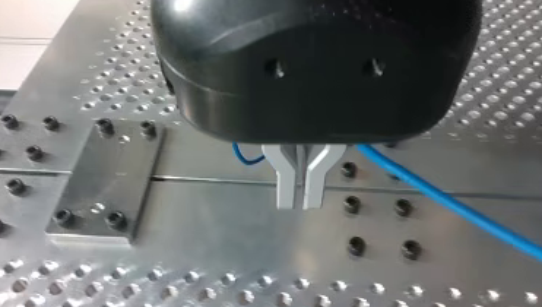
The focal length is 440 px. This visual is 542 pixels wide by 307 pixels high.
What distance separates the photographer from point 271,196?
0.279m

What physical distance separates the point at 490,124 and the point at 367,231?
14.2cm

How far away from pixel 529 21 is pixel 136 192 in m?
0.400

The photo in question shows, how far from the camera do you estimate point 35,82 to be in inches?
14.16

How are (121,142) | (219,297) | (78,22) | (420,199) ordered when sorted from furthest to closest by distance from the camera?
(78,22)
(121,142)
(420,199)
(219,297)

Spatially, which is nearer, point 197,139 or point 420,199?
point 420,199

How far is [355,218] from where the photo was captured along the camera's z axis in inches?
10.58

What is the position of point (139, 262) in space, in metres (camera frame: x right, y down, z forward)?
(-0.073, 0.061, 0.245)

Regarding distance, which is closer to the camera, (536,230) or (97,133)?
(536,230)

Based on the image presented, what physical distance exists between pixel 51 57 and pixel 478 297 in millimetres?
369

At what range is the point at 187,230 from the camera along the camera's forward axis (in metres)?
0.260

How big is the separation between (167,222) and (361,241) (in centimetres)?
11.5

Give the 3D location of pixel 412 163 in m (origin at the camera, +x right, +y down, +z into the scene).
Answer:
(0.096, 0.007, 0.302)

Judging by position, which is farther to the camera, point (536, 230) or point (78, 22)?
point (78, 22)

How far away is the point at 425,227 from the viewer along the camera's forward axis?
0.869ft

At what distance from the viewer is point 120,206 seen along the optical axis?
0.267m

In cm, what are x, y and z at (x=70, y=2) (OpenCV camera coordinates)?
(-65.8, -49.6, 148.7)

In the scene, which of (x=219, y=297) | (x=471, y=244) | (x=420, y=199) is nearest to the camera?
(x=219, y=297)

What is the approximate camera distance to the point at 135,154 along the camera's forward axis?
11.77 inches

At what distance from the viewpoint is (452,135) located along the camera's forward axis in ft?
1.058

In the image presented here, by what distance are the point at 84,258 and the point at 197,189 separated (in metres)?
0.077

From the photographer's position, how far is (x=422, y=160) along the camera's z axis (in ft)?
0.999

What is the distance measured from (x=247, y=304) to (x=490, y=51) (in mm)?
315
